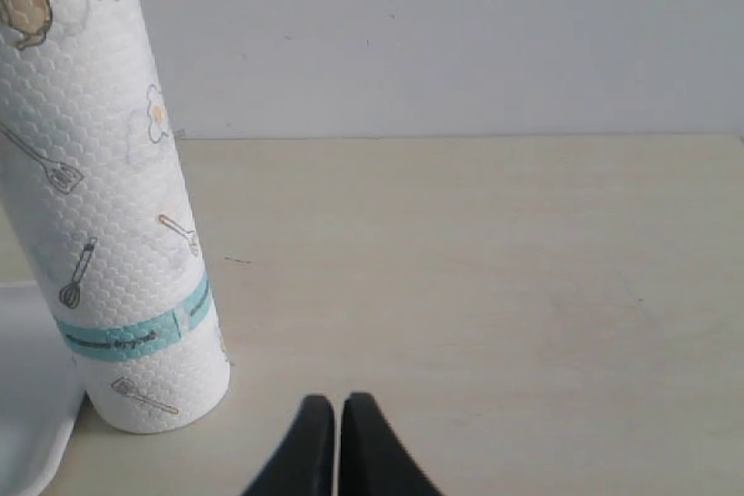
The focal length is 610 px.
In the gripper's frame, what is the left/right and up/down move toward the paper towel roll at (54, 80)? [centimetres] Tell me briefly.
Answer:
10.5 cm to the left and 5.9 cm up.
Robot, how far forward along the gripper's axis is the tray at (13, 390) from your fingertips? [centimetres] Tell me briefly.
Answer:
22.7 cm along the approach axis.
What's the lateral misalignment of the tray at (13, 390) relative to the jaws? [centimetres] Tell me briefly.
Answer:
About 19.6 cm to the left.
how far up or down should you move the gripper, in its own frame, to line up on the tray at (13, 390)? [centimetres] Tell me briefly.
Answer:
Shift 12.5 cm down.
